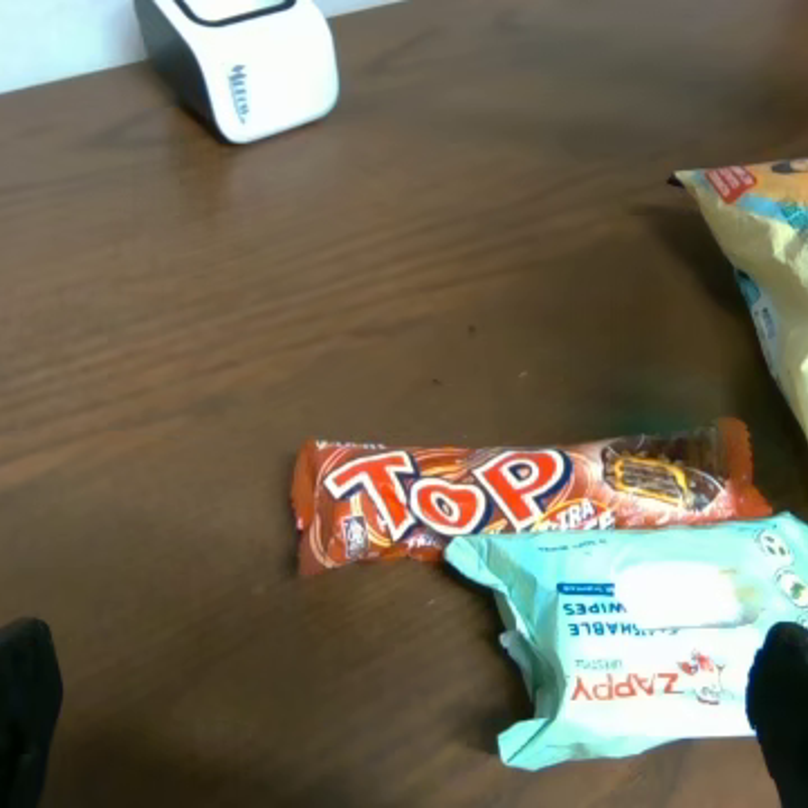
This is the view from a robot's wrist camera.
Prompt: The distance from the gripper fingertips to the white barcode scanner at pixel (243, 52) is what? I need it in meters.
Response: 0.404 m

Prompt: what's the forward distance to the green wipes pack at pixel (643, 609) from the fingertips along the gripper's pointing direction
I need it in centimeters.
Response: 9.2 cm

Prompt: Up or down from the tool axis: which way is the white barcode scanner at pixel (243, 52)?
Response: up

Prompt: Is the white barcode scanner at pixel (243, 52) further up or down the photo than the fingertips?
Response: up

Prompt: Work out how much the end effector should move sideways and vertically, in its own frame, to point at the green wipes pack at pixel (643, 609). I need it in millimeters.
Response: right by 71 mm and down by 73 mm

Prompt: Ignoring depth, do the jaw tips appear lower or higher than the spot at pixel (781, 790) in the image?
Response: higher

